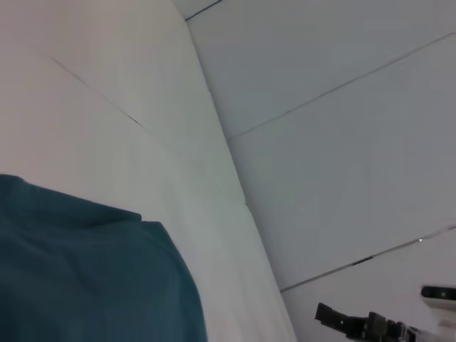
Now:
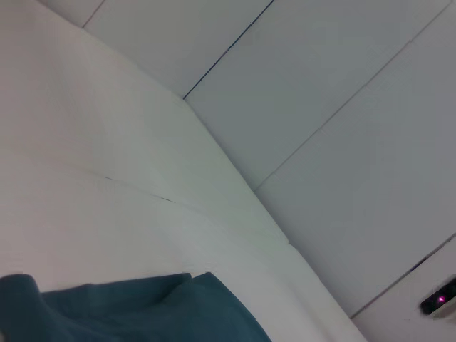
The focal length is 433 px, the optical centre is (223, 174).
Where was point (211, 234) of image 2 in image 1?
[172, 171]
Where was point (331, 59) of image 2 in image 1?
[350, 31]
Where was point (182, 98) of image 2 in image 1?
[184, 19]
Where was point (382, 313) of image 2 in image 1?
[311, 295]
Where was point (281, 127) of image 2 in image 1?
[276, 84]
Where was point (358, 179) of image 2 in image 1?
[334, 162]
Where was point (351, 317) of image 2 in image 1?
[282, 290]
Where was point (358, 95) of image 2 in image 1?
[364, 78]
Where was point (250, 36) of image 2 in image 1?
out of view
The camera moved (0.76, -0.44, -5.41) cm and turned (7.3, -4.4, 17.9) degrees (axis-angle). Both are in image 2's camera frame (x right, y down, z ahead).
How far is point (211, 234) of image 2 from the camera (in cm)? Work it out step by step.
Same point in image 1: (172, 171)
Lens distortion: small
Without the rotation = (172, 171) rotated by (-7.3, 4.4, -17.9) degrees = (215, 236)
Disparity in x = 215 − 211 = 4 px, too small to triangulate
Depth ≈ 67.3 cm
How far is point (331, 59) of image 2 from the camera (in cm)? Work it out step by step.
Same point in image 1: (350, 31)
Lens distortion: small
Without the rotation = (350, 31) rotated by (-7.3, 4.4, -17.9) degrees = (339, 51)
Disparity in x = 339 − 331 = 8 px, too small to triangulate
Depth ≈ 112.1 cm
